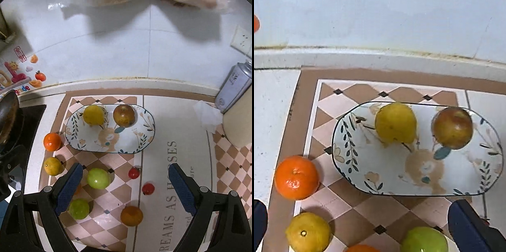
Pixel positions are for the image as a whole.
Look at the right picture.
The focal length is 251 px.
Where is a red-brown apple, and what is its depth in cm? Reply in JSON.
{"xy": [452, 127], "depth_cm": 34.5}
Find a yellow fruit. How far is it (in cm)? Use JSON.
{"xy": [394, 122], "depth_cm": 34.7}
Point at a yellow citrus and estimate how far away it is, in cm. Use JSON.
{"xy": [309, 232], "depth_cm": 27.8}
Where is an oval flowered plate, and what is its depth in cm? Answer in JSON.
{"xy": [485, 176], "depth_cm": 34.9}
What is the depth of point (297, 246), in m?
0.275
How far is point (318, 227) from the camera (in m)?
0.287
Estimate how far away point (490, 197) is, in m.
0.347
